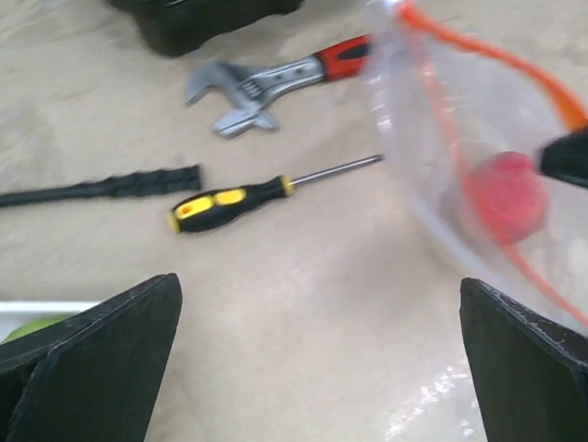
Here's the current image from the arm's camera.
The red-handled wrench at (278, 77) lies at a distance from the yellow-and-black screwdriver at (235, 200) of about thirteen centimetres.
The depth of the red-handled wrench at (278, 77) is forty-three centimetres.
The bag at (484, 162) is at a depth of forty-two centimetres.
